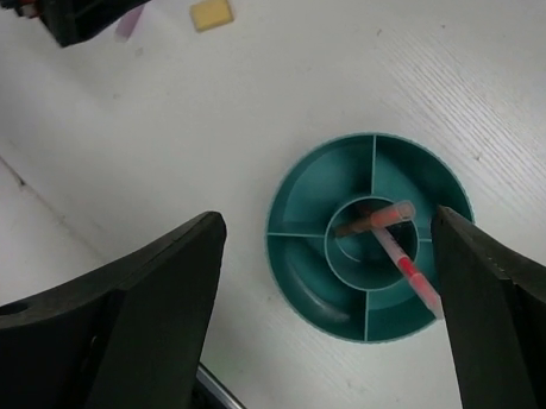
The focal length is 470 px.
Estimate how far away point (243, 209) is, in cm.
42.6
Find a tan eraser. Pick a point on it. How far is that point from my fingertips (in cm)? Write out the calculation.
Where the fingertips would meet: pixel (327, 221), depth ≈ 14.9 cm
Tan eraser: pixel (213, 13), depth ≈ 41.9 cm
Forward = object depth - fingertip depth = 41.9 - 14.9 = 27.0 cm
Right of the fingertips ≈ -11.1 cm
Down from the fingertips ≈ -15.0 cm
Distance = √(forward² + right² + down²) = √(27.0² + (-11.1)² + (-15.0)²) = 32.8 cm
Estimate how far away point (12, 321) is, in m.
0.07
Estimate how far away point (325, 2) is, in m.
0.43
